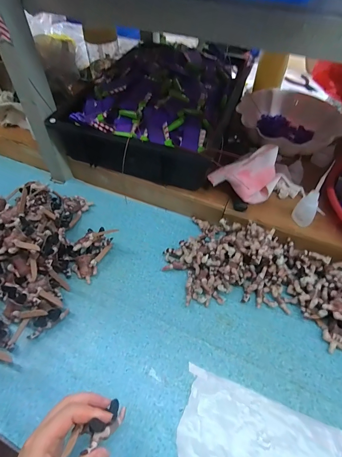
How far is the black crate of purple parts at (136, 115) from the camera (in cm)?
58.8
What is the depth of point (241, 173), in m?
0.456
